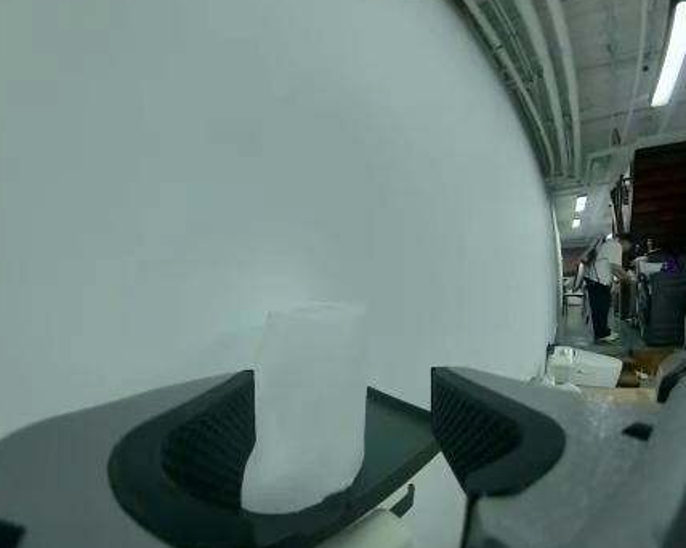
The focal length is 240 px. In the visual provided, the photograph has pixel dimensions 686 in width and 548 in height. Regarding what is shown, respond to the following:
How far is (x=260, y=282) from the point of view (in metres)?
0.170

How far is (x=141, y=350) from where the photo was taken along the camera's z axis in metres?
0.118

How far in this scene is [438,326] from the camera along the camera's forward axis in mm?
336

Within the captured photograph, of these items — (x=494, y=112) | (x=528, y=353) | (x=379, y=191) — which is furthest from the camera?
(x=528, y=353)

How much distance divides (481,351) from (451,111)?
1.730 feet

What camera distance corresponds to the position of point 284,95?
180mm

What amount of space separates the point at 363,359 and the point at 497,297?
49.8cm

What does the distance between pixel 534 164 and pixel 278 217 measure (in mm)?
2564

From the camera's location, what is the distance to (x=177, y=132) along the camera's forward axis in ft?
0.419

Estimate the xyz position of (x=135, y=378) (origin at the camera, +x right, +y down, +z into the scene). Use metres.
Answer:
(-0.124, 0.065, 0.114)

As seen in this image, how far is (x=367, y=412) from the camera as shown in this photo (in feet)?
0.645

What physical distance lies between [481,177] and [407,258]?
41.9 cm

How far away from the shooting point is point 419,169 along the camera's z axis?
31.8 centimetres

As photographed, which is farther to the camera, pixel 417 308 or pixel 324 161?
pixel 417 308

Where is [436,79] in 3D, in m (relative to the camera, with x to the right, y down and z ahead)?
(0.203, -0.415, 0.407)

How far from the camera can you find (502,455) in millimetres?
43

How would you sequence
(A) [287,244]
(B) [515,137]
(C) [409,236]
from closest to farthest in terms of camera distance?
(A) [287,244], (C) [409,236], (B) [515,137]

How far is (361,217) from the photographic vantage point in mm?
238

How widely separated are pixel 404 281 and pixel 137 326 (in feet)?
0.843

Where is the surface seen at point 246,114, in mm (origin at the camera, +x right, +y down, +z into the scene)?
(-76, -124, 159)

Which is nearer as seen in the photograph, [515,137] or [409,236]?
[409,236]

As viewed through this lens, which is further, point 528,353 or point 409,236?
point 528,353

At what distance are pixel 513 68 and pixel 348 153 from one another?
174.2cm
